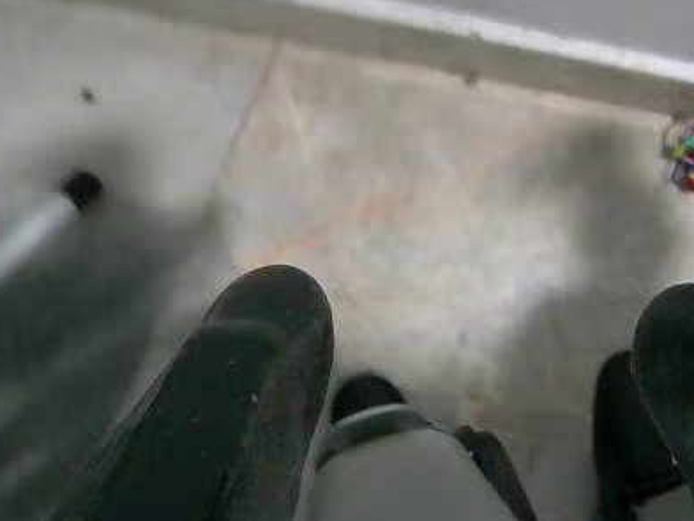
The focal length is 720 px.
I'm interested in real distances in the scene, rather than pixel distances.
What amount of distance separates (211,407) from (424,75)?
0.609m

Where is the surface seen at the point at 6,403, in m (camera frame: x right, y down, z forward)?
(-0.280, 0.118, 0.637)

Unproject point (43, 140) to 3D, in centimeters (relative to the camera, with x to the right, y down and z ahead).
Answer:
(-25.7, -10.3, 65.0)

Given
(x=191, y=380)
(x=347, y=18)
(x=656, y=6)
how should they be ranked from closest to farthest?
(x=191, y=380) < (x=656, y=6) < (x=347, y=18)

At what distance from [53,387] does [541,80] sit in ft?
1.615

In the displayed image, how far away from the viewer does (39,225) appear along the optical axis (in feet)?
1.981

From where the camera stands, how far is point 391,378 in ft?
2.077

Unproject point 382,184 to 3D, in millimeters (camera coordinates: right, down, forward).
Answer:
(32, -68, 642)

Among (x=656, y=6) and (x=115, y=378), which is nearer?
(x=656, y=6)

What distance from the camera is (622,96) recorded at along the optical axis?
2.027 feet

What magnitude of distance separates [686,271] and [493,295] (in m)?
0.181

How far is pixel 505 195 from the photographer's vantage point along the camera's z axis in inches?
25.10

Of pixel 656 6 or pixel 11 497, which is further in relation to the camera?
pixel 11 497

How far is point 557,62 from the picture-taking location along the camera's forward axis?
584 millimetres

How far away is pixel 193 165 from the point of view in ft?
2.121

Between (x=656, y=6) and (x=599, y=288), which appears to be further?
(x=599, y=288)

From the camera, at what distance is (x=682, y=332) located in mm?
87

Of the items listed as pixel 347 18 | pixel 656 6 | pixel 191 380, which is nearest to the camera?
pixel 191 380

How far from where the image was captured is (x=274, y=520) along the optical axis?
7.7 cm

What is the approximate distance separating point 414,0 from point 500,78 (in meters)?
0.124

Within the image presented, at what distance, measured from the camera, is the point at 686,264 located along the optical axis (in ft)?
2.072

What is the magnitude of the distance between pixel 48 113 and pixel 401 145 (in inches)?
11.98

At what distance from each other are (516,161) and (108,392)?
405 millimetres
